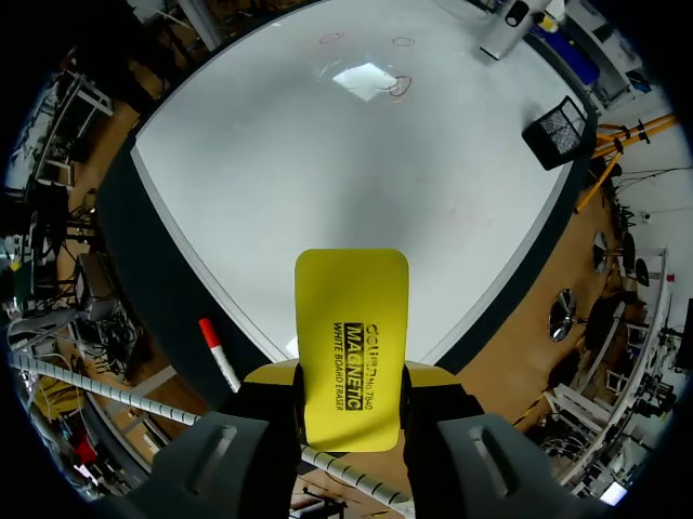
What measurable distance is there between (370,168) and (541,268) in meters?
0.276

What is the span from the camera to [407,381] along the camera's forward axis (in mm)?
82

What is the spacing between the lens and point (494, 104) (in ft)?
0.758

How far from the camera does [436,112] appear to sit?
0.756 feet

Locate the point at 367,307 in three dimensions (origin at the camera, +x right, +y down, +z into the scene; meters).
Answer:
(0.006, 0.016, 0.085)

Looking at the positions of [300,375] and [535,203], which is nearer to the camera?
[300,375]

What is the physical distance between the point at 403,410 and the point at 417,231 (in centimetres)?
18.7

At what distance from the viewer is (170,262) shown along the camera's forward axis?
22.9cm

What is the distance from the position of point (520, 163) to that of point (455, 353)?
27.5cm

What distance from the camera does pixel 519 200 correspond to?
0.774 ft

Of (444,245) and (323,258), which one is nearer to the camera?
(323,258)

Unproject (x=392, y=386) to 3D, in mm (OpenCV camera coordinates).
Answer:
(17, 51, 85)

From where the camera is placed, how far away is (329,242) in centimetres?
23.1

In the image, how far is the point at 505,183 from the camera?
23.5 centimetres

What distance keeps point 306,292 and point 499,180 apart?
11.08 inches

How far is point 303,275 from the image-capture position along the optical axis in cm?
8.7

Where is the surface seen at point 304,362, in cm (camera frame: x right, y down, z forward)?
(-1.9, 4.0, 8.5)

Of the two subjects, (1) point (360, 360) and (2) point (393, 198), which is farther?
(2) point (393, 198)

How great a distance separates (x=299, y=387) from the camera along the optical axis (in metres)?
0.082

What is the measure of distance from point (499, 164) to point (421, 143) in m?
0.114

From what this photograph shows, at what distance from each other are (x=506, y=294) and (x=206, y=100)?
19.93 inches
